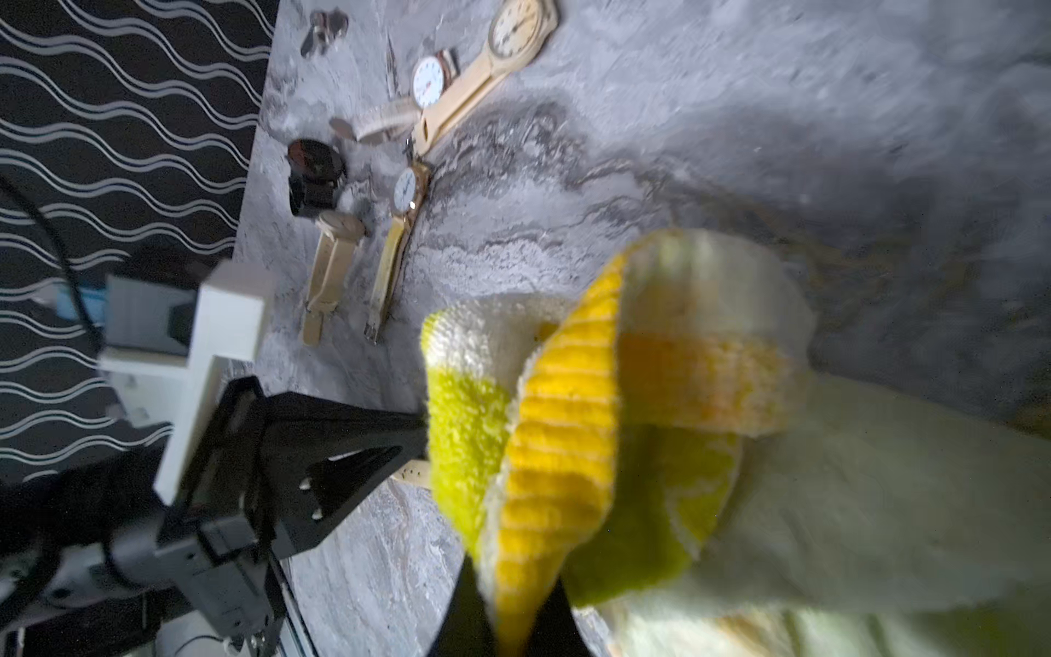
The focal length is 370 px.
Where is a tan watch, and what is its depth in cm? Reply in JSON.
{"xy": [410, 188], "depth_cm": 23.2}
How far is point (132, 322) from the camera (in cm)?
12.8
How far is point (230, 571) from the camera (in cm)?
14.7
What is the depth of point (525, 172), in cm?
18.8
